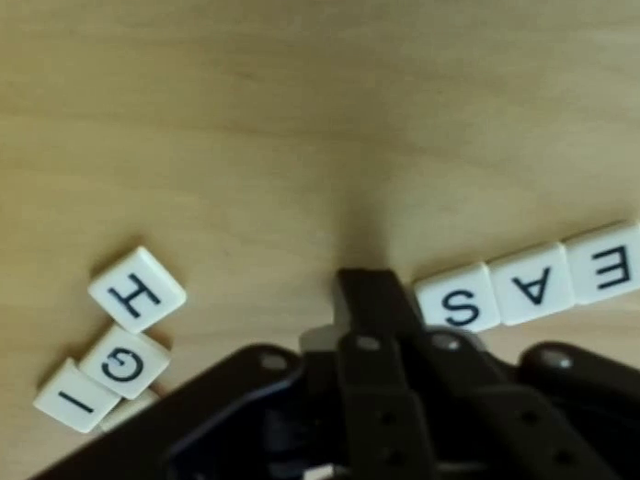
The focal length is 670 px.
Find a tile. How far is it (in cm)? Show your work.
Position in the image: (134, 290)
Opposite edges: (113, 265), (161, 319)
Apparent span = √((161 − 113)² + (319 − 265)²) = 72 px
Physical span ≈ 1.9 cm
Depth = focal length × physical span ÷ apparent span = 670 × 1.9 ÷ 72 = 17.7 cm
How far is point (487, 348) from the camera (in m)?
0.185
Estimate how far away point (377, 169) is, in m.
0.160
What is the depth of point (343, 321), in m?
0.150
